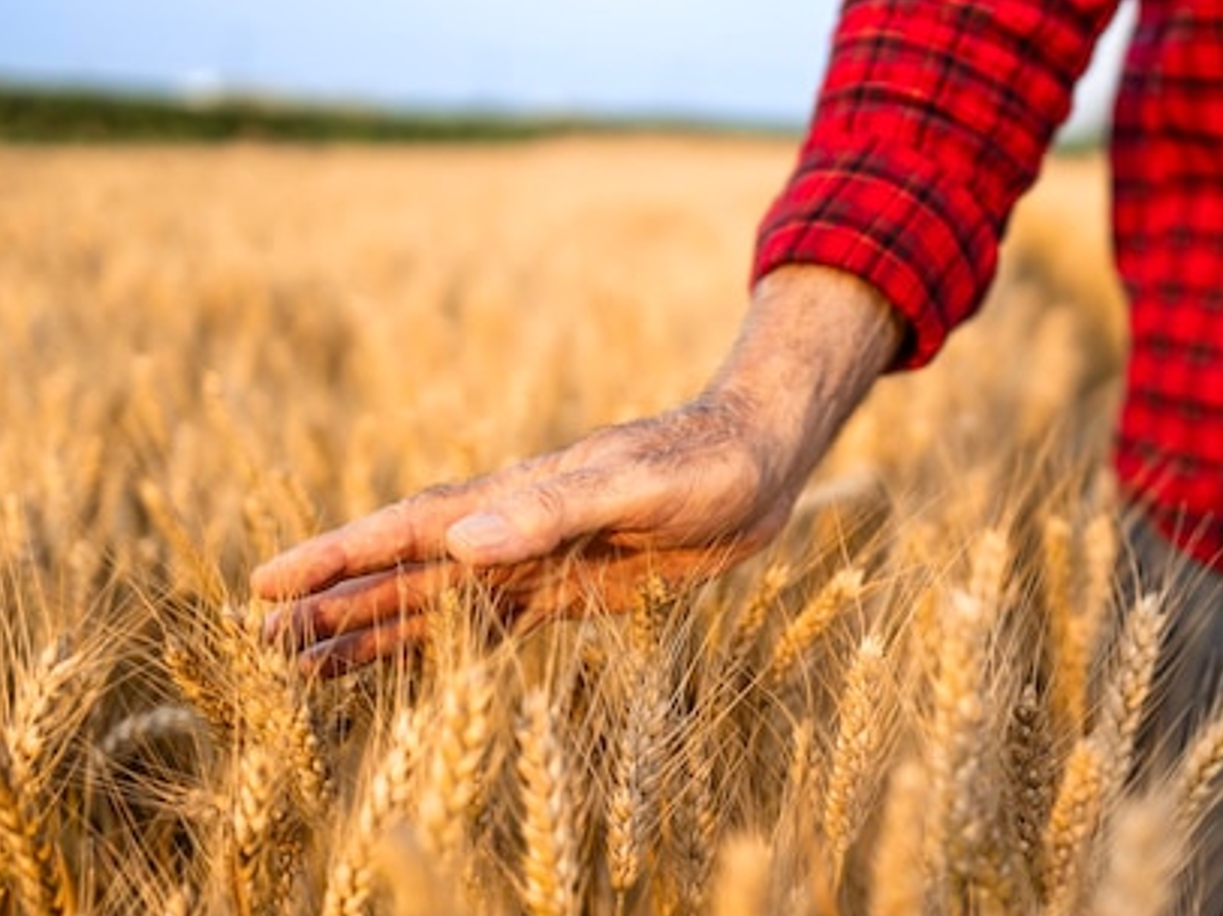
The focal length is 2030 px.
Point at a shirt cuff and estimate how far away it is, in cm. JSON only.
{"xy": [887, 239], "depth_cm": 98.7}
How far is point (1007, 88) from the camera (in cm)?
103.3
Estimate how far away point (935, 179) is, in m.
1.01
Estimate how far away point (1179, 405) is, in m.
1.13
